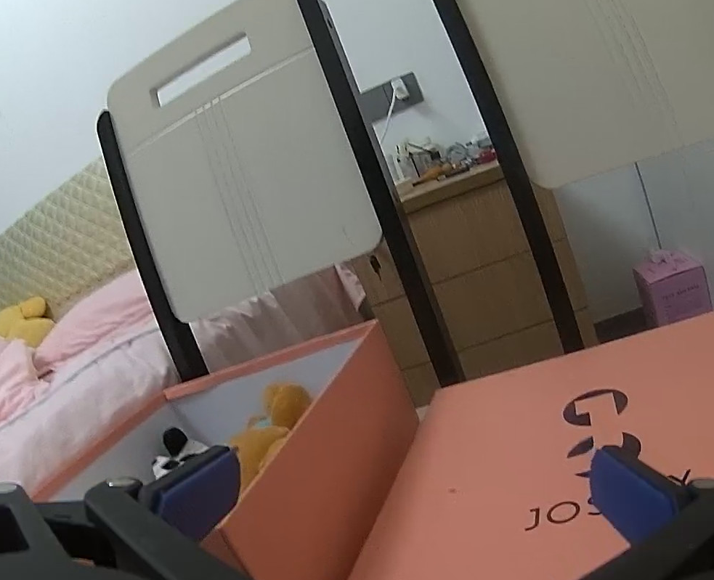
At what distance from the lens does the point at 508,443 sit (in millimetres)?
374

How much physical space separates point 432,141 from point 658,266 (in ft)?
2.134

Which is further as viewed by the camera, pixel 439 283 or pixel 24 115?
pixel 24 115

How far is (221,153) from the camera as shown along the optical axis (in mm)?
611

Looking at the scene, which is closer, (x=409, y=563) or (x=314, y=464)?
(x=409, y=563)

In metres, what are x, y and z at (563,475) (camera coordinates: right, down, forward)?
(0.127, 0.115, 0.307)

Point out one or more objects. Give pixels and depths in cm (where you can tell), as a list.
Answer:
- open orange box [319, 435]: 35.2 cm
- yellow plush toy [272, 417]
- orange lid [610, 435]
- black-and-white toy [178, 449]

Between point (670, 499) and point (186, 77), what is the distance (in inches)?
26.47

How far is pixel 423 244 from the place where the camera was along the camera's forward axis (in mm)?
1026

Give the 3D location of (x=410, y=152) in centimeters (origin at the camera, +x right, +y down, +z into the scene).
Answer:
(13.3, -36.0, 137.8)

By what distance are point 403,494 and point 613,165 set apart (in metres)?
0.365

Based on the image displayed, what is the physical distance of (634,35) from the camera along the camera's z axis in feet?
1.476

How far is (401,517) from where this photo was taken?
339 millimetres

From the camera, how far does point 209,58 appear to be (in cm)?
60.2

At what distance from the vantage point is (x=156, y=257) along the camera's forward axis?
2.176ft

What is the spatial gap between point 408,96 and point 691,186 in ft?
2.460

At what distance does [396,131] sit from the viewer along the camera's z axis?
138.9 cm

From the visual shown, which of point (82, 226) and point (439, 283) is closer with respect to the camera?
point (439, 283)
